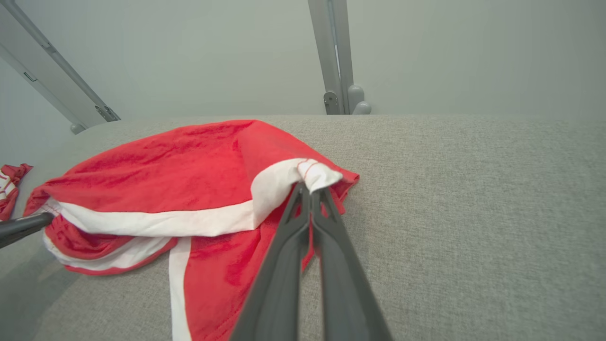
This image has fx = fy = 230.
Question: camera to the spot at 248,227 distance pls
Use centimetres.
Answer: It's 17.9cm away.

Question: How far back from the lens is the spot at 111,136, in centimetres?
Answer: Roughly 40.6cm.

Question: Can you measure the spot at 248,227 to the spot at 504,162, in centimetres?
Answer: Approximately 21.6cm.

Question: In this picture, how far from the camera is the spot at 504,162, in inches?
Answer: 7.4in or so.

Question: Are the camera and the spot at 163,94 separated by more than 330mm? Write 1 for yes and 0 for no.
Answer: 1

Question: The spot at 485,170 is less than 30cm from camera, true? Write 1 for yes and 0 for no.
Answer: 1

